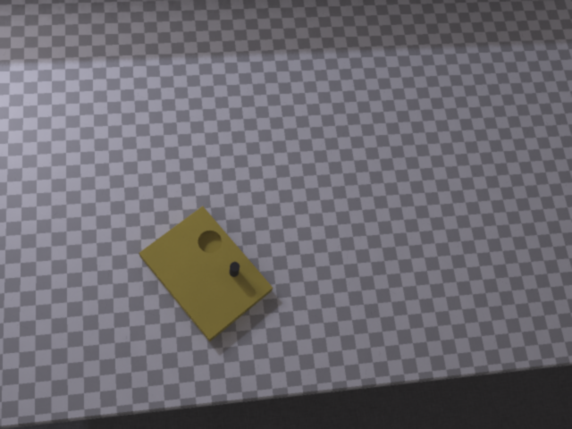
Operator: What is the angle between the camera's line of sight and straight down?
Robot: 21°.
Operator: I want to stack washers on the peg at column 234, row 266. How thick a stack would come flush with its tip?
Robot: 1.2 inches.
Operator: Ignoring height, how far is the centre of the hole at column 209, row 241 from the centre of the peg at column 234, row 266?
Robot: 2.3 inches.
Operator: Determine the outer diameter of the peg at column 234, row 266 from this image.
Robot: 0.6 inches.
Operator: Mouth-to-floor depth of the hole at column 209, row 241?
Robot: 0.5 inches.
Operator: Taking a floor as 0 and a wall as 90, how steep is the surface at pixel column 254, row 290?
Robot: 0°.
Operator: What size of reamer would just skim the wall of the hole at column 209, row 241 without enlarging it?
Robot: 1.4 inches.
